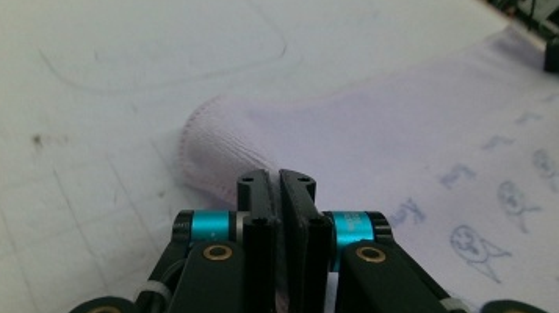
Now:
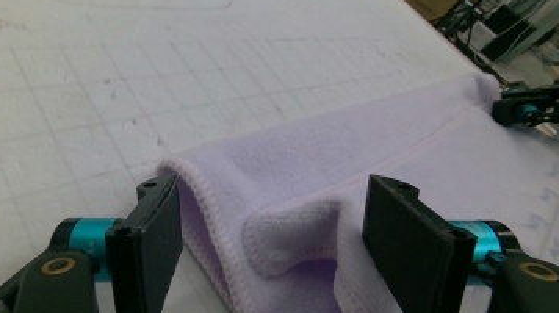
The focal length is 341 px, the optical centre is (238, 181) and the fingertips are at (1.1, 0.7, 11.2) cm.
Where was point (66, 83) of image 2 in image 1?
[117, 208]
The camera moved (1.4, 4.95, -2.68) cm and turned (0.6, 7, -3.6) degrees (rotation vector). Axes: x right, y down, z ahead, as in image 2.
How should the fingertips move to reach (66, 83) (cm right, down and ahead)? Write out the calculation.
Match in image 1: (117, 208)
Lens distortion: small
Without the rotation = (117, 208) rotated by (-0.6, -7, 3.6) degrees = (66, 204)
Parallax in y = 204 − 83 = 121 px
Pixels from centre = 204 − 181 = 23 px
Depth = (focal length × move down − pixels from centre × move ahead) ÷ parallax = (341 × 4.95 − 23 × (-2.68)) ÷ 121 = (1687.95 − (-61.64)) ÷ 121 = 1749.59 ÷ 121 = 14.5 cm
Right of the camera = (x − centre x) × depth ÷ focal length = (66 − 238) × 14.5 ÷ 341 = -7.3 cm
Down from the camera = (y − centre y) × depth ÷ focal length = (83 − 181) × 14.5 ÷ 341 = -4.2 cm
From the fingertips = (right, down, depth) − fingertips = (-7.3, -4.2, 14.5) − (1.1, 0.7, 11.2) = (-8.4, -4.9, 3.3) cm
Is that point where the fingertips would close? no
